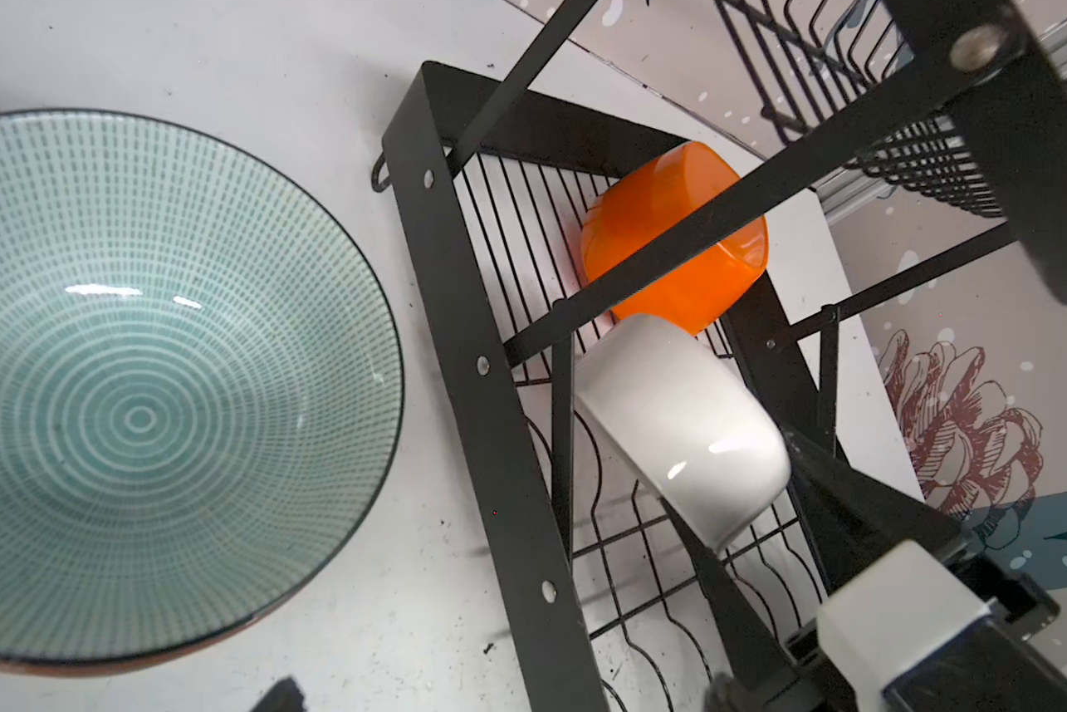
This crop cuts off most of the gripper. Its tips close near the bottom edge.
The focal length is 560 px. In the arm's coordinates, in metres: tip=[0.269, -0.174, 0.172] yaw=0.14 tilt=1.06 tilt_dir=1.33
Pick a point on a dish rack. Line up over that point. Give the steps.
Dish rack: pixel (977, 100)
Where the gripper would land: (257, 700)
Offset right in the image ≈ 0.072 m
Offset up in the image ≈ 0.108 m
Image right, in the arm's axes = (cos(yaw), sin(yaw)) = (cos(0.14), sin(0.14)) = (0.990, 0.140)
Image up, in the arm's axes = (-sin(yaw), cos(yaw)) = (-0.140, 0.990)
Move = offset right × image right + offset up × image up = 0.072 × (0.990, 0.140) + 0.108 × (-0.140, 0.990) = (0.056, 0.117) m
Target = tip + move = (0.269, -0.174) + (0.056, 0.117) = (0.325, -0.057) m
Length of the move = √(0.056² + 0.117²) = 0.130 m
Lined up already (within 0.02 m)? 0.130 ≥ 0.02, so no
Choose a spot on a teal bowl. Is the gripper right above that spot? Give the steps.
Teal bowl: pixel (64, 370)
Where the gripper would land: (257, 700)
Offset right in the image ≈ -0.082 m
Offset up in the image ≈ 0.072 m
Image right, in the arm's axes = (cos(yaw), sin(yaw)) = (cos(0.14), sin(0.14)) = (0.990, 0.140)
Image up, in the arm's axes = (-sin(yaw), cos(yaw)) = (-0.140, 0.990)
Move = offset right × image right + offset up × image up = -0.082 × (0.990, 0.140) + 0.072 × (-0.140, 0.990) = (-0.091, 0.060) m
Target = tip + move = (0.269, -0.174) + (-0.091, 0.060) = (0.178, -0.114) m
Length of the move = √((-0.091)² + 0.060²) = 0.109 m
Lined up (within 0.02 m)? 0.109 ≥ 0.02, so no
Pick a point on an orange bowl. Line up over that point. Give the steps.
Orange bowl: pixel (650, 200)
Where the gripper would land: (257, 700)
Offset right in the image ≈ 0.163 m
Offset up in the image ≈ 0.254 m
Image right, in the arm's axes = (cos(yaw), sin(yaw)) = (cos(0.14), sin(0.14)) = (0.990, 0.140)
Image up, in the arm's axes = (-sin(yaw), cos(yaw)) = (-0.140, 0.990)
Move = offset right × image right + offset up × image up = 0.163 × (0.990, 0.140) + 0.254 × (-0.140, 0.990) = (0.126, 0.274) m
Target = tip + move = (0.269, -0.174) + (0.126, 0.274) = (0.395, 0.100) m
Length of the move = √(0.126² + 0.274²) = 0.302 m
Lined up already (within 0.02 m)? 0.302 ≥ 0.02, so no
